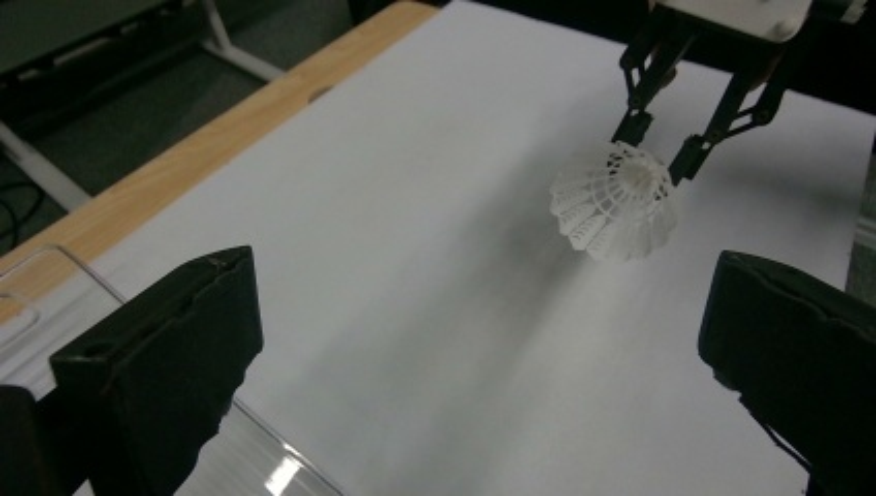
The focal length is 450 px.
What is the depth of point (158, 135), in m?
1.445
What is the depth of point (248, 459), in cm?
27.0
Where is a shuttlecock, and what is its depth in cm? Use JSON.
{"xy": [618, 205], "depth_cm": 25.8}
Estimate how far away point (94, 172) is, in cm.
134.4
